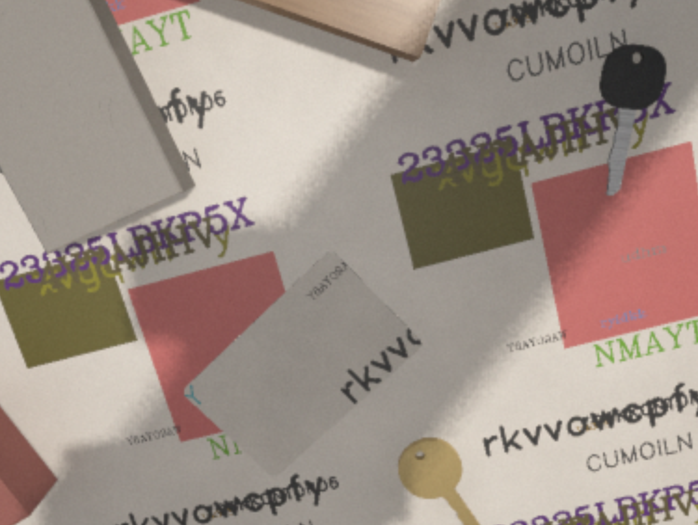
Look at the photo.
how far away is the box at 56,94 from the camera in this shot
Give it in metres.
The camera is 0.268 m from the box at 56,94.
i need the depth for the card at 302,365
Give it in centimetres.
About 31.2 cm.
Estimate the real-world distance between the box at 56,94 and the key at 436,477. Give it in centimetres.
Around 20.7 cm, point to point.
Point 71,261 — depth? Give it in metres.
0.305 m.
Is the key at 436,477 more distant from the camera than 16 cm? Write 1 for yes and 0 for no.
1
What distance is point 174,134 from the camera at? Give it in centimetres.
29.5 cm from the camera.
